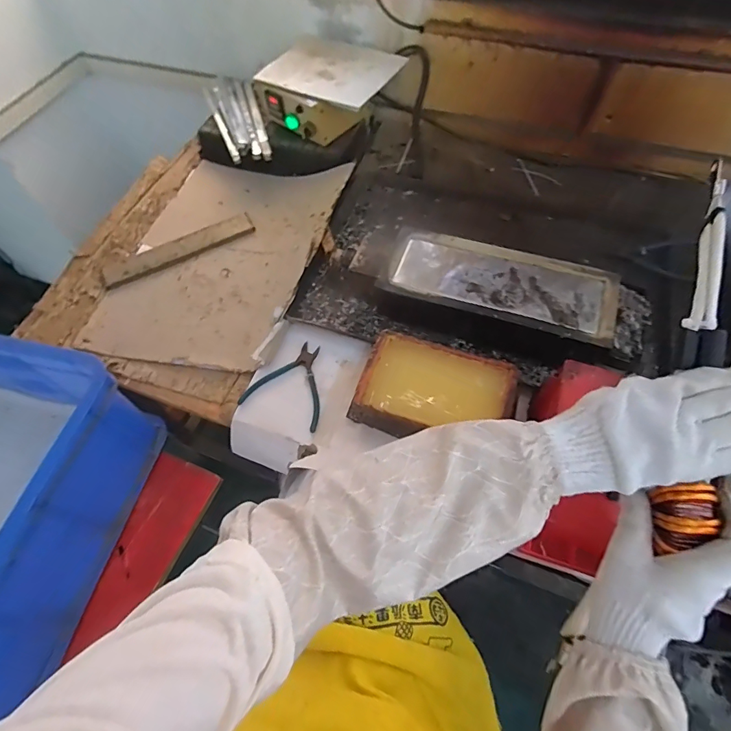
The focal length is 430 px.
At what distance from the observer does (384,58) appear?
2.891 feet

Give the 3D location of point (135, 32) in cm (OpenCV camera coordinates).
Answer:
(-61.5, -88.8, 113.6)

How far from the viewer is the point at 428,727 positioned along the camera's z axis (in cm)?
40.5

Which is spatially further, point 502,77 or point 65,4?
point 65,4

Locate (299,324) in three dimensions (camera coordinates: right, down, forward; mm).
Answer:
(-110, -67, 703)

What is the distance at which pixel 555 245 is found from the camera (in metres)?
0.77

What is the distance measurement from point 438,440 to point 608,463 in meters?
0.12

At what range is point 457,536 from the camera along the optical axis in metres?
0.31

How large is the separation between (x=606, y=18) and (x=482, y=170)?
11.96 inches

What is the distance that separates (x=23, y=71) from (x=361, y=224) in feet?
3.17

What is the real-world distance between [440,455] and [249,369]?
0.45 metres

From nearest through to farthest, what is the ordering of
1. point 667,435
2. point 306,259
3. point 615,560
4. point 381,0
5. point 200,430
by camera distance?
point 667,435
point 615,560
point 306,259
point 381,0
point 200,430

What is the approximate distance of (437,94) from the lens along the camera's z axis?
0.94 metres

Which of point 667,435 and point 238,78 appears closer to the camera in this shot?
point 667,435

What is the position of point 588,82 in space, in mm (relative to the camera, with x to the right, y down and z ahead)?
(439, -558, 840)

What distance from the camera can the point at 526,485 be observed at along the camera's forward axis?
30.5 cm

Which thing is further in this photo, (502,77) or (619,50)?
(502,77)

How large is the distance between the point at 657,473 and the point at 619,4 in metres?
0.83

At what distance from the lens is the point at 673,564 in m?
0.33

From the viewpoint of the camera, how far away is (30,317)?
0.77 metres

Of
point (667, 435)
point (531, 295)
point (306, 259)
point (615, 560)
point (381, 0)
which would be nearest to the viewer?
point (667, 435)

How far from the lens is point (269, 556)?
27.3 cm

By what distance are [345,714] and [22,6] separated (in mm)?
1539
